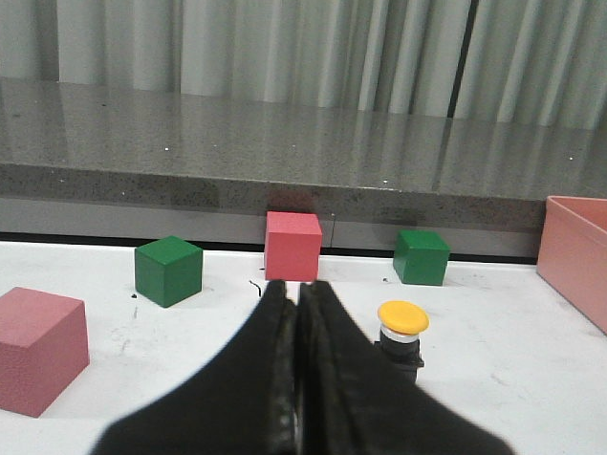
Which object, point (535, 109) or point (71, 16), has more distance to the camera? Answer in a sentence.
The more distant is point (535, 109).

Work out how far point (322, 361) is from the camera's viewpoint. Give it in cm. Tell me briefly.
8.3 cm, roughly.

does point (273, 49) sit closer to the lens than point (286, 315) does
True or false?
False.

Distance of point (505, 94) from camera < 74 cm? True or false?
False.

